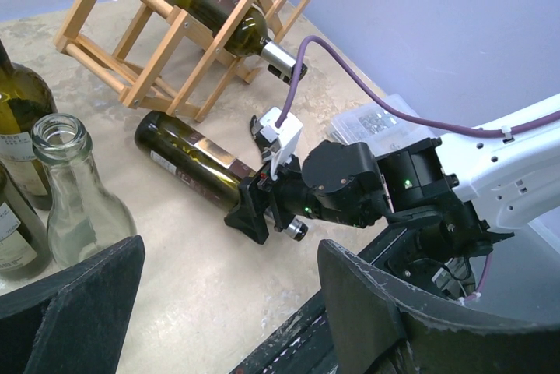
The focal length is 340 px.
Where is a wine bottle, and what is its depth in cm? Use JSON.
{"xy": [177, 147], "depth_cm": 48.0}
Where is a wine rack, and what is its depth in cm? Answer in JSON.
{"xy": [138, 93], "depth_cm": 39.6}
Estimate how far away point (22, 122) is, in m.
0.314
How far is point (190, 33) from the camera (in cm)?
42.3
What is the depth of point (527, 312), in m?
0.582
